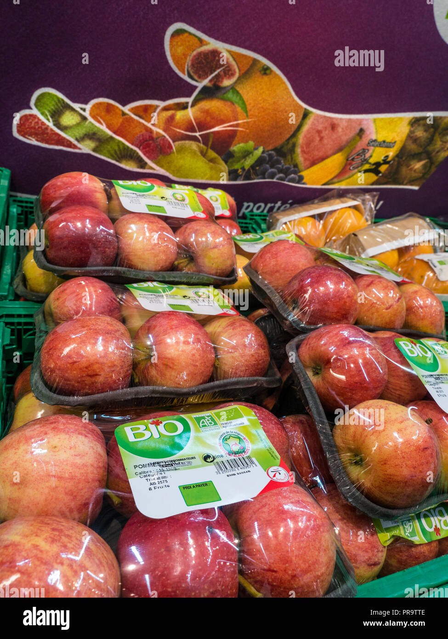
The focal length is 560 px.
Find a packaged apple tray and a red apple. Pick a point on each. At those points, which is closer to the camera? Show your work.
Packaged apple tray: pixel (146, 345), depth ≈ 46.4 cm
Red apple: pixel (178, 556), depth ≈ 35.1 cm
Compare the depths: 35.1 < 46.4
Closer: red apple
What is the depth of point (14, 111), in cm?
65.0
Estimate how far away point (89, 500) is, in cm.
37.5
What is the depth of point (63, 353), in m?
0.436
